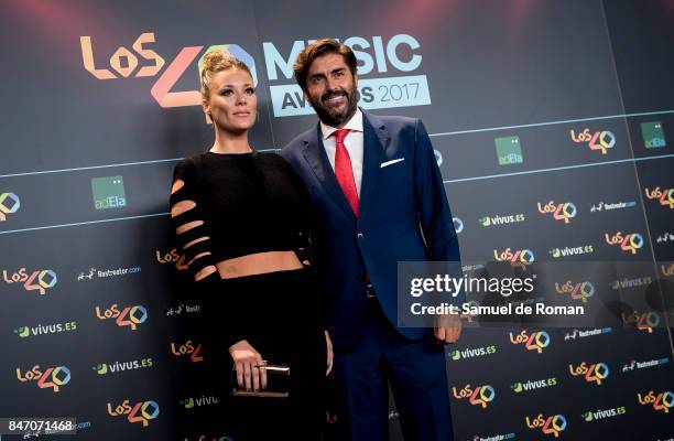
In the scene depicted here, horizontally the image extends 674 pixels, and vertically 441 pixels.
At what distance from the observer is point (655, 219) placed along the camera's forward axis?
400cm

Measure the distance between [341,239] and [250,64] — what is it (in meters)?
1.36

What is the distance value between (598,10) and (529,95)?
2.39 ft

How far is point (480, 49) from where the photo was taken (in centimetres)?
391

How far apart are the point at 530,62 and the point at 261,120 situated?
1628 mm

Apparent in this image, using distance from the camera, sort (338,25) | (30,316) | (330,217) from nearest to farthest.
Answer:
(330,217) → (30,316) → (338,25)

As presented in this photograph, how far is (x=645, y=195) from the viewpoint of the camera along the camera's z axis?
13.2ft

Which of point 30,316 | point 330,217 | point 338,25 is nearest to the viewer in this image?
point 330,217

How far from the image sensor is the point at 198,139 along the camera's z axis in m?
3.36

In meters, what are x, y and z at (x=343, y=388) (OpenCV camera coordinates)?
(0.02, 0.62, 2.53)

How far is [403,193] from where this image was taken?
8.53 feet

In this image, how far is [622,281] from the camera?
3920 millimetres

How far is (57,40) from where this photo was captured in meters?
3.26

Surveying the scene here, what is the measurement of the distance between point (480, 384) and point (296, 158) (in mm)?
1686

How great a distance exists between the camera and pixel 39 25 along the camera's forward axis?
3.24 meters

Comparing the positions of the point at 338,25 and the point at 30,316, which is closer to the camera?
the point at 30,316

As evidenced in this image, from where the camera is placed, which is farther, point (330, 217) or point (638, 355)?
point (638, 355)

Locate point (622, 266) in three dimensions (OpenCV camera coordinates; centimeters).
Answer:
(163, 26, 392)

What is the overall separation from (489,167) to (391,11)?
102 centimetres

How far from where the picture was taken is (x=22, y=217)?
314 cm

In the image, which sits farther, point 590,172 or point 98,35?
point 590,172

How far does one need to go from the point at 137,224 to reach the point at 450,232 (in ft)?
5.00

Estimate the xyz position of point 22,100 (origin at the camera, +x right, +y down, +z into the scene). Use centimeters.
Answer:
(-146, -56, 319)
